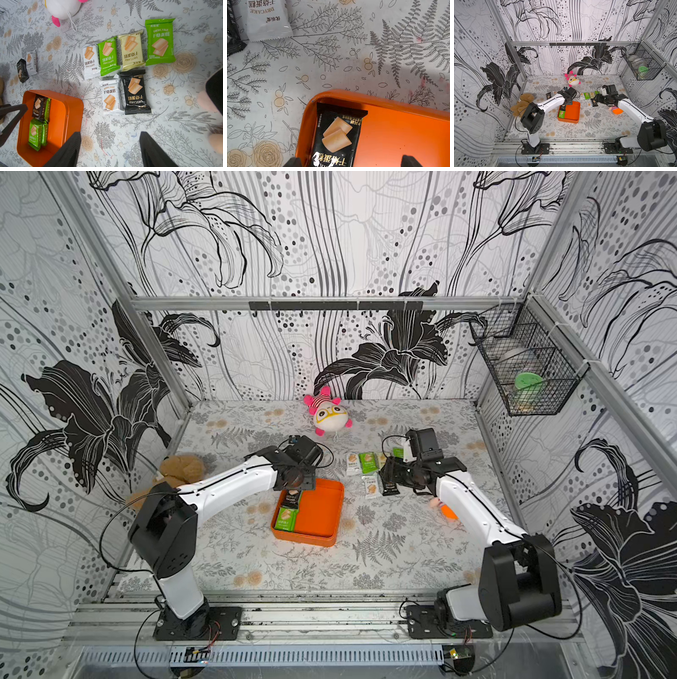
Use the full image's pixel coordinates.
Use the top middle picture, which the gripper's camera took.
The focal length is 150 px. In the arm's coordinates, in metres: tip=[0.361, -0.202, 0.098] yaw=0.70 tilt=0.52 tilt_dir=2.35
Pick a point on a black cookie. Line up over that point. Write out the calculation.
Black cookie: at (336, 142)
Going straight down, the gripper lands at: (351, 134)
Offset right in the image ≈ -0.016 m
Offset up in the image ≈ -0.008 m
Image right, in the arm's axes = (cos(yaw), sin(yaw)) = (cos(0.70), sin(0.70)) = (0.765, 0.644)
Image up, in the arm's axes = (-sin(yaw), cos(yaw)) = (-0.644, 0.765)
Move = offset right × image right + offset up × image up = -0.016 × (0.765, 0.644) + (-0.008) × (-0.644, 0.765) = (-0.007, -0.016) m
New position = tip + move = (0.361, -0.202) + (-0.007, -0.016) = (0.354, -0.218) m
Length of the move = √((-0.007)² + (-0.016)²) = 0.017 m
Lined up to begin with (within 0.02 m)? 0.017 < 0.02, so yes
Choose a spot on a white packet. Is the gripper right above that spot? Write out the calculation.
White packet: at (265, 0)
Going straight down, the gripper lands at: (351, 134)
Offset right in the image ≈ -0.098 m
Offset up in the image ≈ 0.138 m
Image right, in the arm's axes = (cos(yaw), sin(yaw)) = (cos(0.70), sin(0.70)) = (0.765, 0.644)
Image up, in the arm's axes = (-sin(yaw), cos(yaw)) = (-0.644, 0.765)
Move = offset right × image right + offset up × image up = -0.098 × (0.765, 0.644) + 0.138 × (-0.644, 0.765) = (-0.164, 0.042) m
New position = tip + move = (0.361, -0.202) + (-0.164, 0.042) = (0.197, -0.160) m
Length of the move = √((-0.164)² + 0.042²) = 0.169 m
Lined up (within 0.02 m)? 0.169 ≥ 0.02, so no
